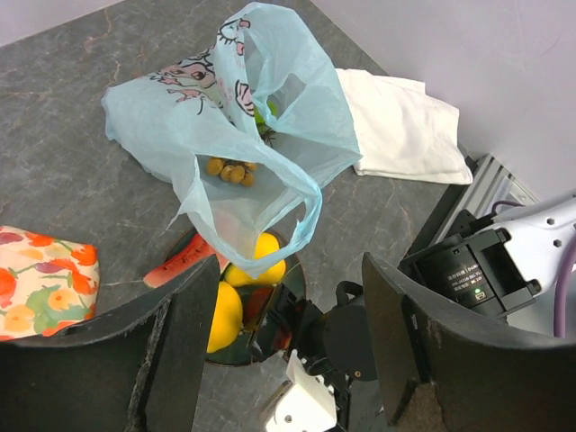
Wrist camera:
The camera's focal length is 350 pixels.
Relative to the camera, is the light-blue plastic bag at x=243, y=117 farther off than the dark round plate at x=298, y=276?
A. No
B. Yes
A
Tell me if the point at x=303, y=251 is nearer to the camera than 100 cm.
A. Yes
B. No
A
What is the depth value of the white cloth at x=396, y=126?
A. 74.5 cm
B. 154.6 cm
A
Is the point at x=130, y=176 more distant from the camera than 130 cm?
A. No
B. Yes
A
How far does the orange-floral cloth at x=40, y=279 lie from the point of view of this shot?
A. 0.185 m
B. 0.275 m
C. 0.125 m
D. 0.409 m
D
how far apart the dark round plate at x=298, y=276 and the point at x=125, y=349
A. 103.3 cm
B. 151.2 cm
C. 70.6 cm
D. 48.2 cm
D
